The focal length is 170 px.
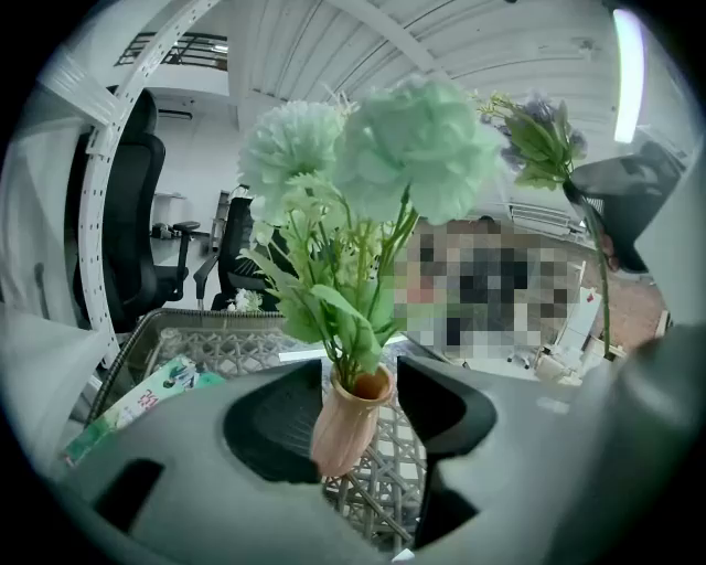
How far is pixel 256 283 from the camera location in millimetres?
856

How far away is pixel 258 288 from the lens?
87.0cm

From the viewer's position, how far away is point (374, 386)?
0.112 m

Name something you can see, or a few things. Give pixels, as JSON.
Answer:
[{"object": "pinkish vase", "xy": [344, 436]}]

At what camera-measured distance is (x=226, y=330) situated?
0.282 metres

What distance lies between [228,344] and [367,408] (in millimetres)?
296

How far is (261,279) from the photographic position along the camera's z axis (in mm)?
873

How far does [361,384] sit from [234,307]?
2.383 feet

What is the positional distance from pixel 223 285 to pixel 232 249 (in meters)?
0.198

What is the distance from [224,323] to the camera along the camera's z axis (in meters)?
0.294

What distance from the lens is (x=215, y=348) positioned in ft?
0.753

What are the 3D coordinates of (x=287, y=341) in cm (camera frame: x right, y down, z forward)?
(-15.3, 13.0, 32.6)

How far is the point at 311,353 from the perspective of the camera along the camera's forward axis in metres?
0.313

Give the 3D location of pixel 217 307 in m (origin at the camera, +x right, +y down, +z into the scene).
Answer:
(-0.642, 0.122, 0.619)
